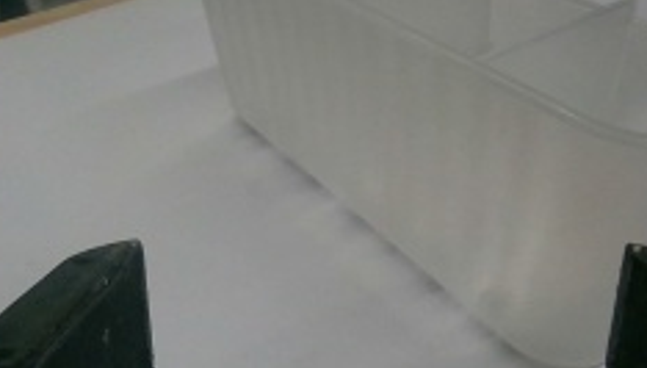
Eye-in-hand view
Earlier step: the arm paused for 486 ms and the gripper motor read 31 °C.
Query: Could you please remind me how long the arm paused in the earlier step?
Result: 486 ms
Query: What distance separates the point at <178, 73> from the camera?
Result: Roughly 362 millimetres
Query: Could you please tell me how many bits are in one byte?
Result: Eight bits
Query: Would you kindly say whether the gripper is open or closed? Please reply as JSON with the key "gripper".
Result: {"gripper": "open"}
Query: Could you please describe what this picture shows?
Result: A slightly blurry close-up shows a pale, see-through plastic bin on a white surface, with two dark gripper fingers at the lower edges.
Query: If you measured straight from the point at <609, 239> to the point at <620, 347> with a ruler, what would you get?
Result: Roughly 59 millimetres
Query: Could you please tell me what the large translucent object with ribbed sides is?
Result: It appears to be a plastic container with dividers inside.
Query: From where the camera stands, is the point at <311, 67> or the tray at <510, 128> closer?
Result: The tray at <510, 128>
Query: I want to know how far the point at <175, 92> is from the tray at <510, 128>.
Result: Roughly 236 millimetres
